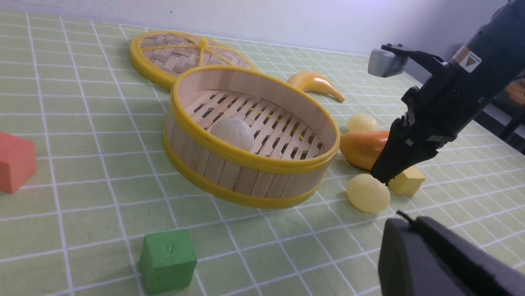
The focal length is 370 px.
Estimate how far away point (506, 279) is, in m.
0.08
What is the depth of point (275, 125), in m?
0.52
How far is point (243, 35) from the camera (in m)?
0.89
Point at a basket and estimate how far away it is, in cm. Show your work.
Position in the image: (268, 177)
Edges: (168, 111), (328, 164)
Size in the image = sqrt((328 - 168)**2 + (164 - 111)**2) = 169 px
True size ~ 18.9 cm
Depth = focal length * true size / size in the image = 370 * 18.9 / 169 = 41.4 cm
